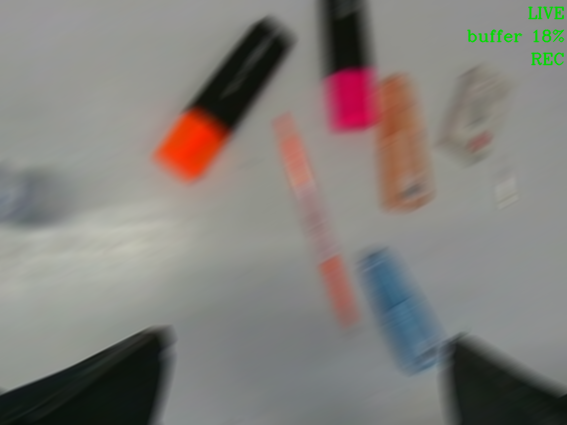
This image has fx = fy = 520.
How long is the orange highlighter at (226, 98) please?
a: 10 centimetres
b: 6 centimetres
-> a
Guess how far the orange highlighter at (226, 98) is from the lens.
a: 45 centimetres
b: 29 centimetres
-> b
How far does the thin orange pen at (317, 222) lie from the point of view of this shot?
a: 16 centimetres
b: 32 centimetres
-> b
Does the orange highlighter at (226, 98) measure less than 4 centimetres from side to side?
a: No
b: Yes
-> b
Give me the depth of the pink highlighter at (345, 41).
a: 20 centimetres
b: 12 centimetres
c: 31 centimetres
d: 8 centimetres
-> c
